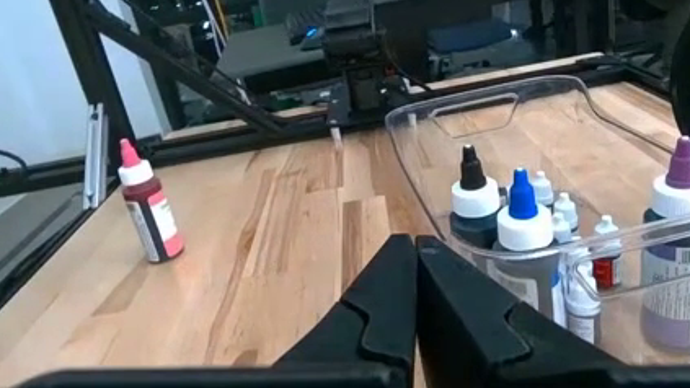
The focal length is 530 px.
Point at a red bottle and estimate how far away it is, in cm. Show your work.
Pixel: (160, 237)
Opposite edges: (122, 139), (169, 257)
Span in the image = sqrt((169 - 122)^2 + (257 - 139)^2) = 127 px
True span ≈ 11.8 cm
Depth = focal length * true span / span in the image = 530 * 11.8 / 127 = 49.2 cm
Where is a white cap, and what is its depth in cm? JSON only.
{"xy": [563, 204], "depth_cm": 37.9}
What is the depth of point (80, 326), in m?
0.427
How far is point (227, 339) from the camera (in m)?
0.379
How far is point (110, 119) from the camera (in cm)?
73.9
